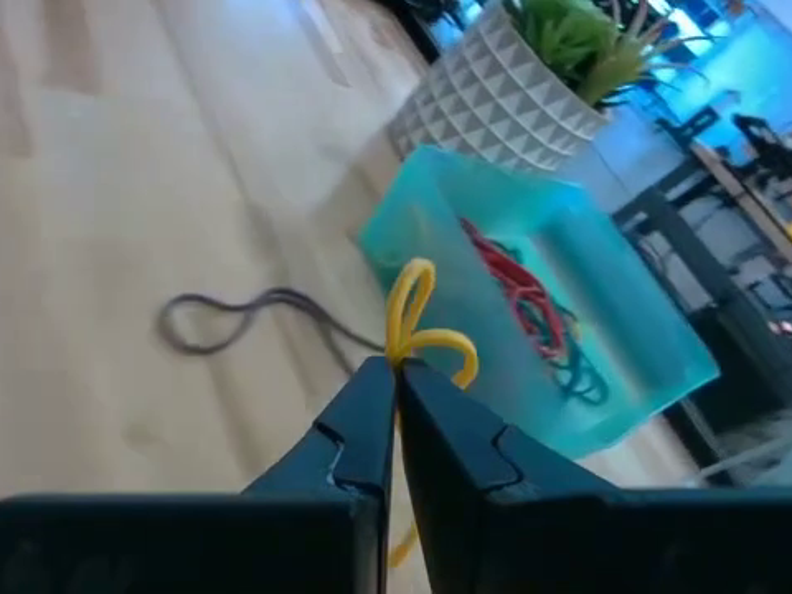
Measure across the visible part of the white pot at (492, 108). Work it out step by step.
True span ≈ 10.9 cm
Opposite edges: (436, 63), (533, 169)
Span in the image = √((533 − 436)² + (169 − 63)²) = 144 px
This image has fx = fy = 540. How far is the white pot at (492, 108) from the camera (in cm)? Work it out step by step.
Distance = focal length × true span / span in the image = 540 × 10.9 / 144 = 40.9 cm
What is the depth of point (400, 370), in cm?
10.0
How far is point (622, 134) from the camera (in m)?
4.222
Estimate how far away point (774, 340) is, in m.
2.305
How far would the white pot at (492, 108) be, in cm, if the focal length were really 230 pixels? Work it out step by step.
Distance = focal length × true span / span in the image = 230 × 10.9 / 144 = 17.4 cm
